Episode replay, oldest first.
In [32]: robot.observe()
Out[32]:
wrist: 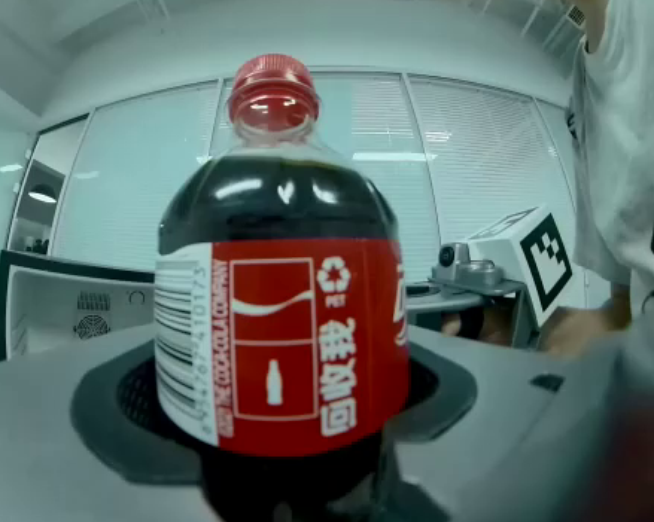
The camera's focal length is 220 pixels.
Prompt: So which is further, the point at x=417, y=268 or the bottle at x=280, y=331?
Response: the point at x=417, y=268

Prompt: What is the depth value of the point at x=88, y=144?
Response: approx. 32.2 inches

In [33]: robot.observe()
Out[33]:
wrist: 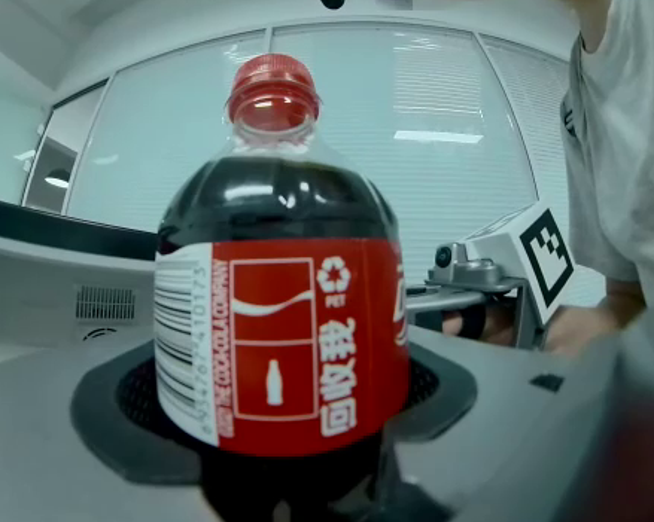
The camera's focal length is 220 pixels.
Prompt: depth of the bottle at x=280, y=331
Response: approx. 2.1 inches

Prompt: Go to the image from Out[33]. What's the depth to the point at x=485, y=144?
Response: approx. 28.0 inches

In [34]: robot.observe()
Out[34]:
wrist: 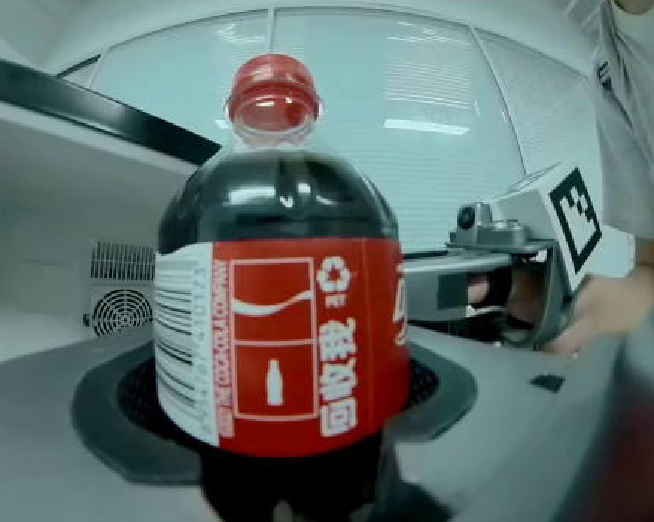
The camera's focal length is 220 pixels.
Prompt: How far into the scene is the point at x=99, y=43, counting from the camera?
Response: approx. 20.3 inches

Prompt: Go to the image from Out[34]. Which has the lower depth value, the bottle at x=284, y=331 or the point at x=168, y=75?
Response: the bottle at x=284, y=331

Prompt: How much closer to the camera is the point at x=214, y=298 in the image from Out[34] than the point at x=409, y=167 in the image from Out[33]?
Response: 25.6 inches

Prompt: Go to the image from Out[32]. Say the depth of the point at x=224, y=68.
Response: approx. 36.3 inches

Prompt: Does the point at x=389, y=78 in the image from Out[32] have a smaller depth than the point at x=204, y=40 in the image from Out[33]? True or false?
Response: false

